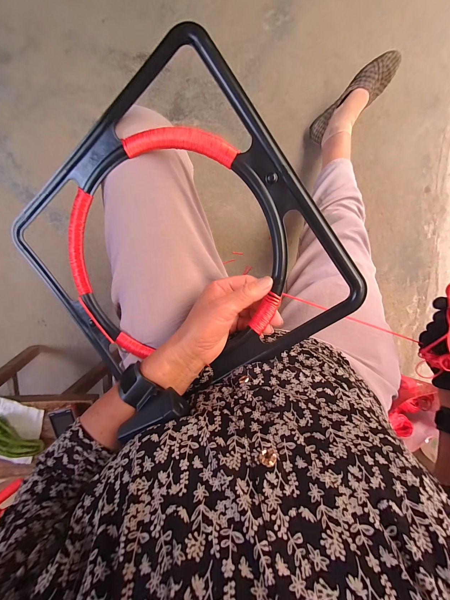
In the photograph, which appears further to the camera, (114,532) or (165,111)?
(165,111)

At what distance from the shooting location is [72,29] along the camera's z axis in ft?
2.372

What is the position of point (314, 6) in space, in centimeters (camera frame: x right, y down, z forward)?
(28.9, -94.8, 78.7)

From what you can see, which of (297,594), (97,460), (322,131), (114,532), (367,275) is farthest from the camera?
(322,131)

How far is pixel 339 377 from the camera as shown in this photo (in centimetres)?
26.3

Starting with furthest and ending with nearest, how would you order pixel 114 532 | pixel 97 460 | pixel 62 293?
pixel 62 293 > pixel 97 460 > pixel 114 532

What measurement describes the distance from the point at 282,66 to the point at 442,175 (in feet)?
2.186

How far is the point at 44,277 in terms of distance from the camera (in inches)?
12.67

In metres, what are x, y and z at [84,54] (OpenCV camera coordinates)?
(-0.426, -0.743, 0.726)

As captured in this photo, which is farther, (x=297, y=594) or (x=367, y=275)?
(x=367, y=275)

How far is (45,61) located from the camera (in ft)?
2.382

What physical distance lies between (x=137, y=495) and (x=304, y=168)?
0.964 metres

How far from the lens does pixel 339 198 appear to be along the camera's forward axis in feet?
1.914

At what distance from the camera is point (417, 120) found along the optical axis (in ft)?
2.763

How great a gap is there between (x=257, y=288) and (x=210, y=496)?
0.177m

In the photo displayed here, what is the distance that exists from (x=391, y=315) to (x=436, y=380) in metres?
0.556

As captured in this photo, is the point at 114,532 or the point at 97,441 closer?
the point at 114,532

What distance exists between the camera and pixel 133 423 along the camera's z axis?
23.2 centimetres

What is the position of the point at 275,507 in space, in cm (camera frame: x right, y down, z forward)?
(3.2, 13.2, 14.7)

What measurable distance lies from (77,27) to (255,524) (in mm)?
1211

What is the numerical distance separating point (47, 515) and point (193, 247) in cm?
30.7

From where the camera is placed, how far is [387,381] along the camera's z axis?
0.363 metres

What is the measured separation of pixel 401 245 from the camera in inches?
33.56
